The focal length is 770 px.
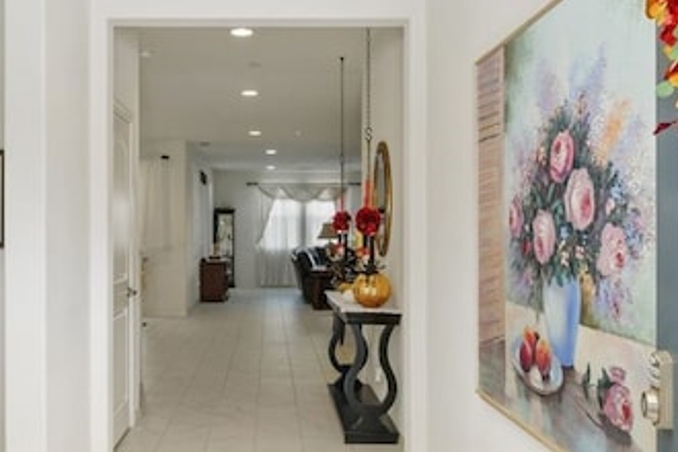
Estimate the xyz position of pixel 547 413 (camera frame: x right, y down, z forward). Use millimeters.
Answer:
(557, 511, 2140)

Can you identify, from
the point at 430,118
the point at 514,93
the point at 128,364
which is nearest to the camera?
the point at 514,93

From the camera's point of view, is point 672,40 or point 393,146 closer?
point 672,40

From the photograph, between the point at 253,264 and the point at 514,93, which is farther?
the point at 253,264

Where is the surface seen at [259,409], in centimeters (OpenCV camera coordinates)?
(-57, 132, 543)

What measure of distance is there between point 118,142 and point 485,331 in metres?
2.67

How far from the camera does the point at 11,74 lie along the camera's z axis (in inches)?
113

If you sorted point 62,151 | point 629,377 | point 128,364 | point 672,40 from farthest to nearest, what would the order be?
point 128,364
point 62,151
point 629,377
point 672,40

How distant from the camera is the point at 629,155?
67.6 inches

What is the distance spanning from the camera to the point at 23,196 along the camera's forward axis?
113 inches

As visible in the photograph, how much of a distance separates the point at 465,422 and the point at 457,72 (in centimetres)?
140

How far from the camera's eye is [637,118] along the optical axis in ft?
5.53

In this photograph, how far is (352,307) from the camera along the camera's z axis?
4906 millimetres

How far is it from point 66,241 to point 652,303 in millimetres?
2450

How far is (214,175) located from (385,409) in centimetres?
1258

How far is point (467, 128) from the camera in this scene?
3070 mm

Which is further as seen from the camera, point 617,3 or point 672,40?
point 617,3

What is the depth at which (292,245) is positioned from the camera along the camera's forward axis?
1733cm

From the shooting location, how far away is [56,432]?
3.04 m

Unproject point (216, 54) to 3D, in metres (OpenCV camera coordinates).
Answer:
(-0.95, -1.32, 5.92)

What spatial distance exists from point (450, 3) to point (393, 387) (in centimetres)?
238

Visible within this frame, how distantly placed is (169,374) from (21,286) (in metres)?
3.95

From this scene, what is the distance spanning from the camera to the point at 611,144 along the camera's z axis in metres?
1.80
